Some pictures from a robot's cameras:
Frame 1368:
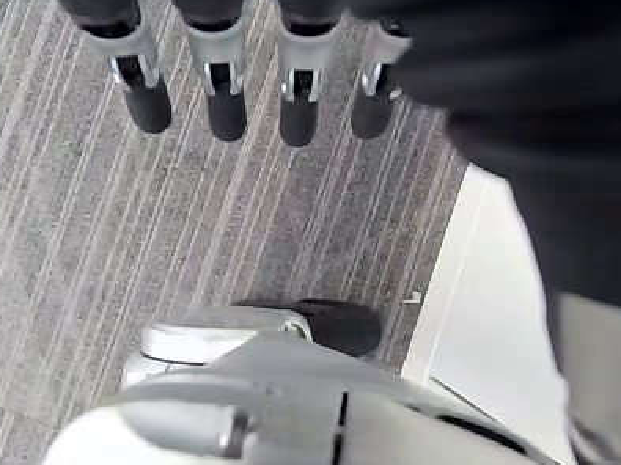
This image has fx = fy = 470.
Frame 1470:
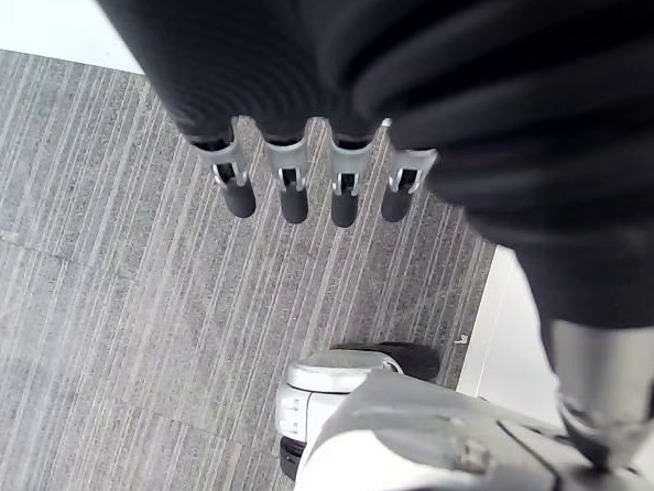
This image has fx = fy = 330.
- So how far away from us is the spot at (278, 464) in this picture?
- 57.4 centimetres.
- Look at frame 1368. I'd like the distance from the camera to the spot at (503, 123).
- 6.0 centimetres.
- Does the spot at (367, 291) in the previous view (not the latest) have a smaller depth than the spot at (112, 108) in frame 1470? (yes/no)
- Yes.
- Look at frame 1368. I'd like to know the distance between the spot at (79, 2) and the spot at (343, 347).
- 54.3 centimetres.
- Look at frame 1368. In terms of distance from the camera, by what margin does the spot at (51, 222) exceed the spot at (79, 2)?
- 49.9 centimetres.
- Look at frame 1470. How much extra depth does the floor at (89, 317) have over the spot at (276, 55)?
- 58.3 centimetres.
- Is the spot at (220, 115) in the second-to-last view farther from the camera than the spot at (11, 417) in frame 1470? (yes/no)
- No.
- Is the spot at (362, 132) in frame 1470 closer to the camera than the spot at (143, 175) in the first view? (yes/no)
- Yes.
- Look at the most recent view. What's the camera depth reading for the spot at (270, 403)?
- 58.6 centimetres.
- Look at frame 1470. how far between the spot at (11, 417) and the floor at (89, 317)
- 25.4 centimetres.
